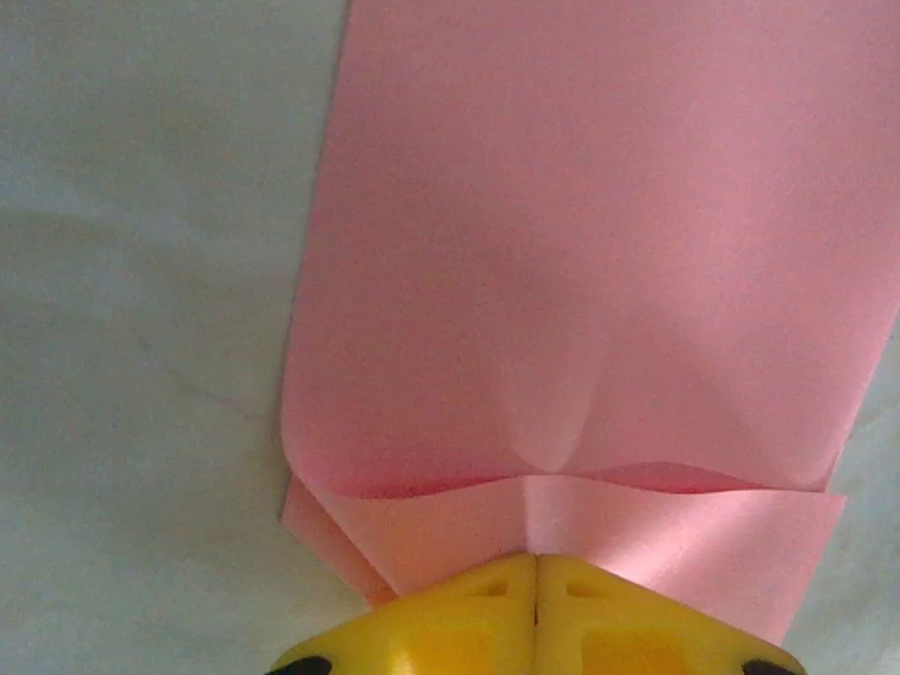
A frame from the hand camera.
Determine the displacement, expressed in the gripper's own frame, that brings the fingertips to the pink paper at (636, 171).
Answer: 1.2 centimeters right, 5.6 centimeters up, 1.2 centimeters forward
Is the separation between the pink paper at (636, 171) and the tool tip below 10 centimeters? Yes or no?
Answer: yes
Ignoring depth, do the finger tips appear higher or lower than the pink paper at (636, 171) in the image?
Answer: lower
